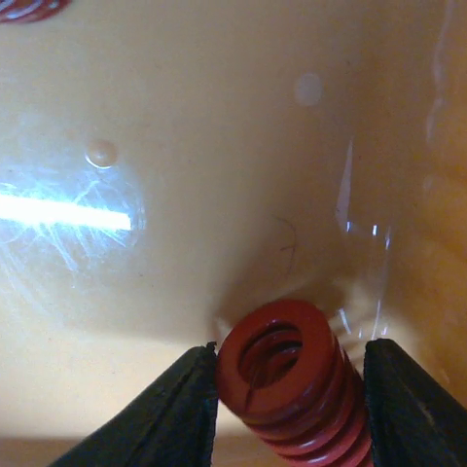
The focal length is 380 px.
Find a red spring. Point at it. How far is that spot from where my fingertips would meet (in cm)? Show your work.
Where the fingertips would meet: at (282, 362), depth ≈ 9.6 cm
Red spring: at (286, 377), depth ≈ 8.3 cm
Ahead = object depth - fingertip depth = 8.3 - 9.6 = -1.3 cm
Right of the fingertips ≈ 0.1 cm
Down from the fingertips ≈ -0.1 cm
Distance = sqrt(ahead^2 + right^2 + down^2) = sqrt((-1.3)^2 + 0.1^2 + (-0.1)^2) = 1.3 cm
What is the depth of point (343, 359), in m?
0.089
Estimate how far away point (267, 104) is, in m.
0.075
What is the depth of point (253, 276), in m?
0.095
